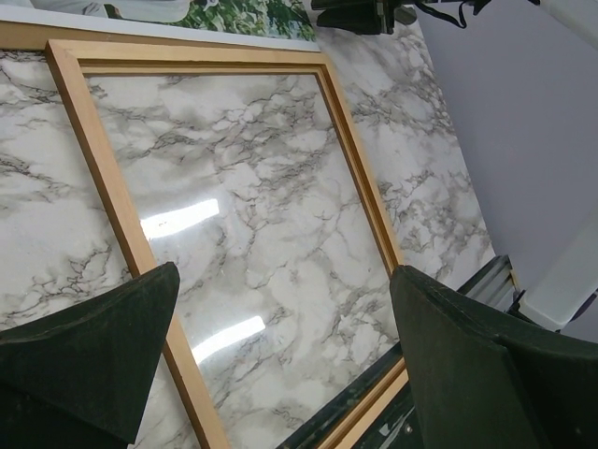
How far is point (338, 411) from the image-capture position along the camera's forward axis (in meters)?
0.403

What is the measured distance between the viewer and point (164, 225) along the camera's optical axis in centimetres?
31.9

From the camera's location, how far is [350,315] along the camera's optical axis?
44.7 cm

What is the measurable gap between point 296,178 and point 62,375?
0.373m

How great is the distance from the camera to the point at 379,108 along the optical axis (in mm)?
590

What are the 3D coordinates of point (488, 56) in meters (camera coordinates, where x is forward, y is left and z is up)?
(0.712, -0.367, 0.339)

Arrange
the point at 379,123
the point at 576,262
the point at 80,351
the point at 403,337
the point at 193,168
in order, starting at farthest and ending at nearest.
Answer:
1. the point at 379,123
2. the point at 576,262
3. the point at 193,168
4. the point at 403,337
5. the point at 80,351

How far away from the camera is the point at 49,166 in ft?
0.887

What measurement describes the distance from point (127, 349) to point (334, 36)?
1.833ft

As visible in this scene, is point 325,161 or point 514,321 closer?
point 514,321

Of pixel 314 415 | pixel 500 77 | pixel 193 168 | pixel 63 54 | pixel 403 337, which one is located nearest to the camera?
pixel 403 337

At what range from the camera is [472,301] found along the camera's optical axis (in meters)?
0.101

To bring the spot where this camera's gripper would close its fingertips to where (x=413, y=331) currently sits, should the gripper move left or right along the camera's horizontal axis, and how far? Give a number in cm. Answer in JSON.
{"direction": "right", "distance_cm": 4.3}

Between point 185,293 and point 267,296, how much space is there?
0.088 metres

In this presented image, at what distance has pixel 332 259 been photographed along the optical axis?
0.447 metres

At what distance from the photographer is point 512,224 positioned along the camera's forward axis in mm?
763

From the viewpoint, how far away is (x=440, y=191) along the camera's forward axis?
669 mm

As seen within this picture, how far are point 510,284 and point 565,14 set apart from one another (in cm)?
56.9

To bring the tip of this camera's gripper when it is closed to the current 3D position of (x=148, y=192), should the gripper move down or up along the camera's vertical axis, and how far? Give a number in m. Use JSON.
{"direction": "up", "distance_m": 0.050}

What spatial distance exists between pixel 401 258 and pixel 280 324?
21.6 cm

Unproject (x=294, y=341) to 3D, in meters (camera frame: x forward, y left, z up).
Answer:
(0.384, 0.007, -0.118)

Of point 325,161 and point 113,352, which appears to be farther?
point 325,161

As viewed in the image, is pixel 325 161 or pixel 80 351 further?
pixel 325 161

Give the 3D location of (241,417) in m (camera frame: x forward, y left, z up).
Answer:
(0.328, 0.054, -0.170)

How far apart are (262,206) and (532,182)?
1.966ft

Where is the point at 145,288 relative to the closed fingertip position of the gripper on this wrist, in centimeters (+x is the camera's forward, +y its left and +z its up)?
(-3.3, 4.4, 0.0)

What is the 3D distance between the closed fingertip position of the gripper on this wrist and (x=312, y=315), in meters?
0.271
